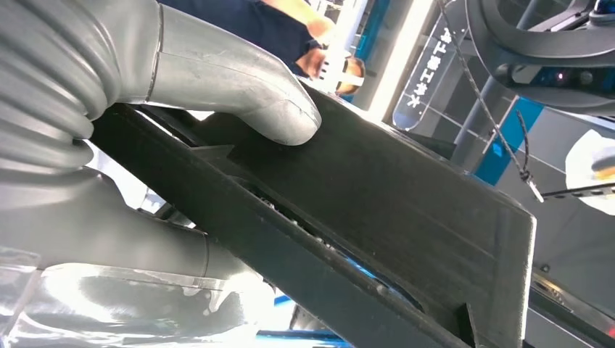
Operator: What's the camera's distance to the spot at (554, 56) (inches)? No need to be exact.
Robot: 10 inches or so.
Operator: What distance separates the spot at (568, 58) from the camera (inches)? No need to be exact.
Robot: Its depth is about 10 inches.
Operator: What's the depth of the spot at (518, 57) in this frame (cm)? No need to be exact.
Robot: The depth is 27 centimeters.
